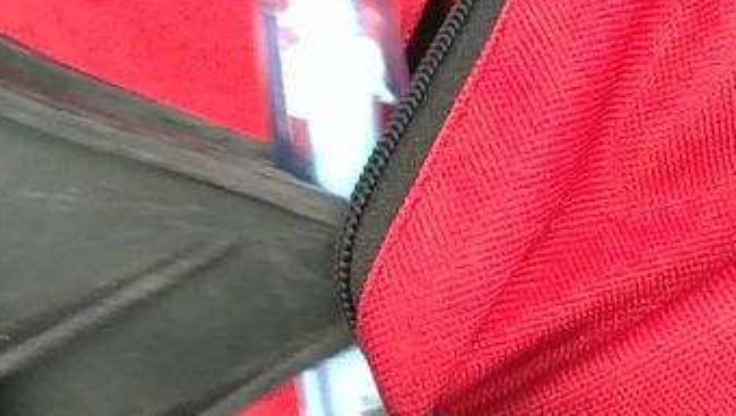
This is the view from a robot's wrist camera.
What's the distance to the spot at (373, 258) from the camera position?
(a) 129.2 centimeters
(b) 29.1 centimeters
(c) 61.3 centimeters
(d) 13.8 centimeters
(d) 13.8 centimeters
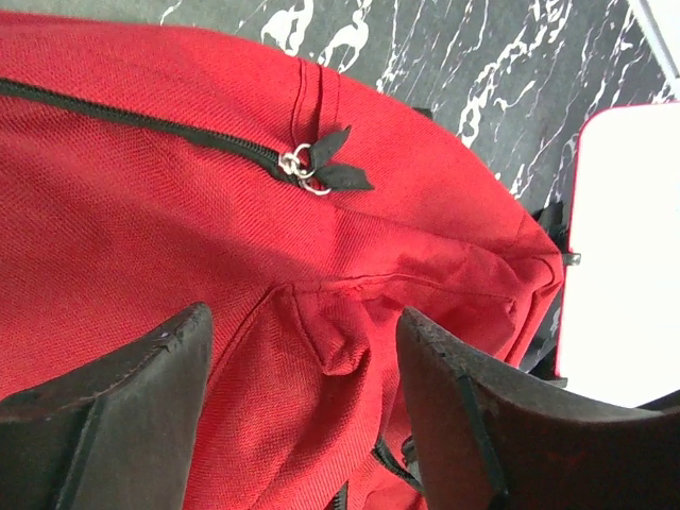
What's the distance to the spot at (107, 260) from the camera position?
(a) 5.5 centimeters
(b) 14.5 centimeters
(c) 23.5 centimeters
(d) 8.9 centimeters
(b) 14.5 centimeters
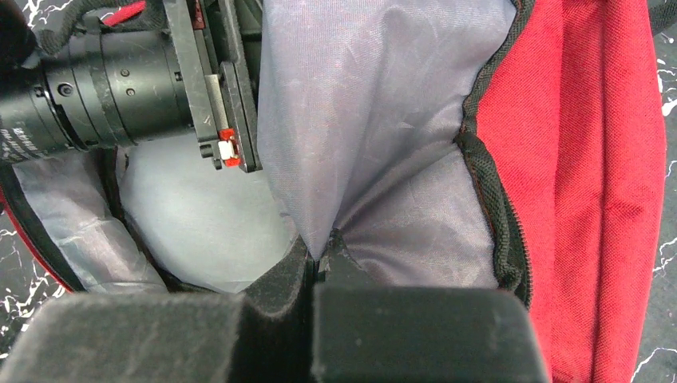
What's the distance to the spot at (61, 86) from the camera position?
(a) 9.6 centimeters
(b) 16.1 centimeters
(b) 16.1 centimeters
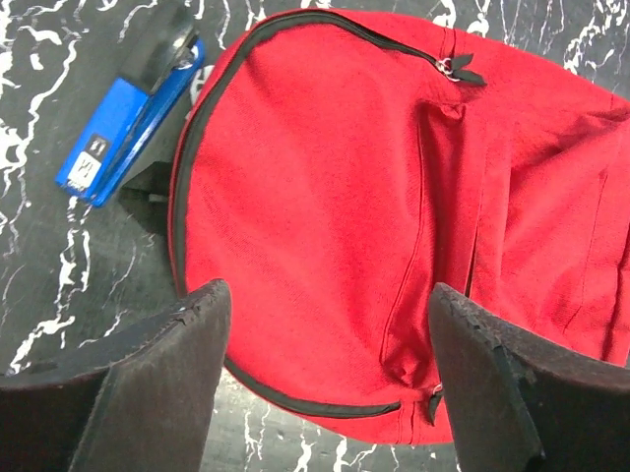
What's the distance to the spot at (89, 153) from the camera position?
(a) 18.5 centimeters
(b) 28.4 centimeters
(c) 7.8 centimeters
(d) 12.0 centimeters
(b) 28.4 centimeters
